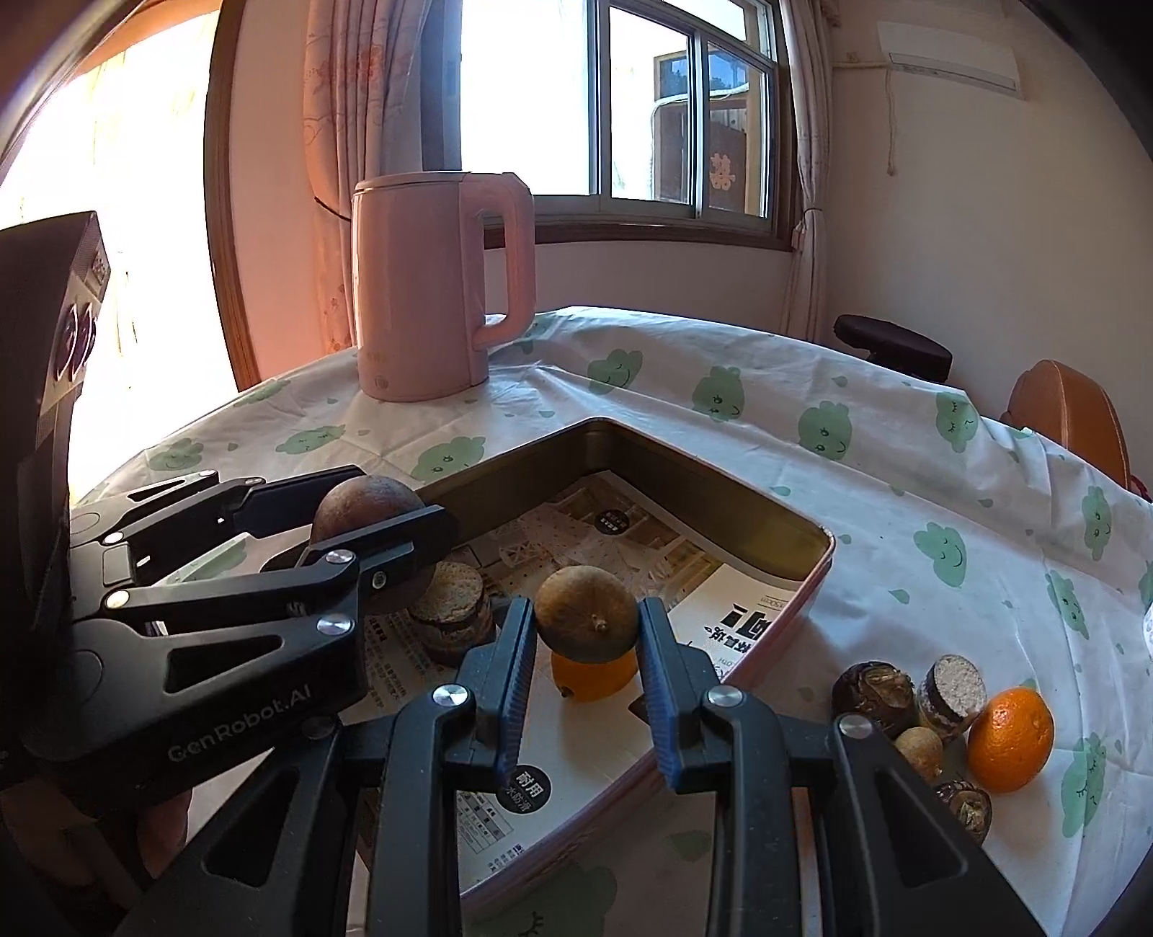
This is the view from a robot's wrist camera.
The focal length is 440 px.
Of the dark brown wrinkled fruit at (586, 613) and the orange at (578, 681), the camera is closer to the dark brown wrinkled fruit.
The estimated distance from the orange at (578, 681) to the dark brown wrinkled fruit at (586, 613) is five centimetres.
